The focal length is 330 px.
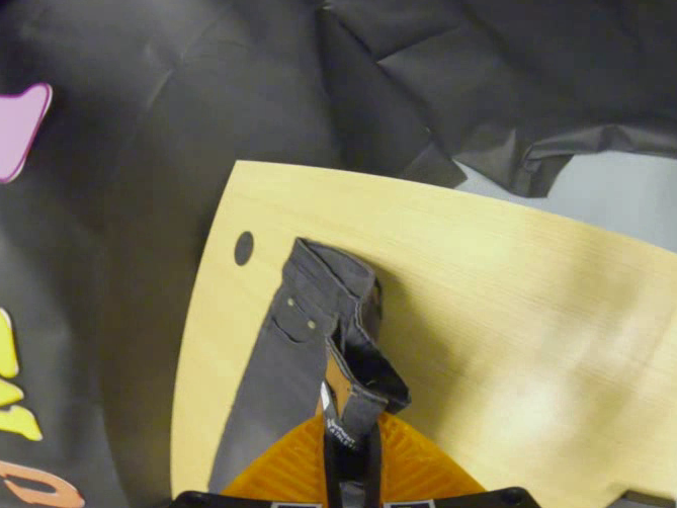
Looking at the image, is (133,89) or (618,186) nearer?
(133,89)

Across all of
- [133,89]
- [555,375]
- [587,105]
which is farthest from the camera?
[587,105]

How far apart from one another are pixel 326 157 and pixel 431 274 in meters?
0.431

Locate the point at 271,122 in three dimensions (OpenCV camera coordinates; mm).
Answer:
(-122, -272, 543)

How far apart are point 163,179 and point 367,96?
472 millimetres

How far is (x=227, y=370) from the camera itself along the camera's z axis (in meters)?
0.453

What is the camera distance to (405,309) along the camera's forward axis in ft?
0.910

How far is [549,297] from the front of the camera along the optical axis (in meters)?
0.197

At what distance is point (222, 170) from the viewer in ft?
1.810

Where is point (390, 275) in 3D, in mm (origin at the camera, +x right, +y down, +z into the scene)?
(48, 23, 297)

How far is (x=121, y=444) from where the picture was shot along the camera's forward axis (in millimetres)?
495

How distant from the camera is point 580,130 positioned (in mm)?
703

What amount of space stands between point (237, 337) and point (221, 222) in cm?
23.4

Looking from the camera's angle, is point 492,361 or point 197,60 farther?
point 197,60

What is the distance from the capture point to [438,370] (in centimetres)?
24.2

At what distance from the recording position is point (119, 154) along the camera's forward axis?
0.402 m

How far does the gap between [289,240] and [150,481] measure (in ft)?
2.699
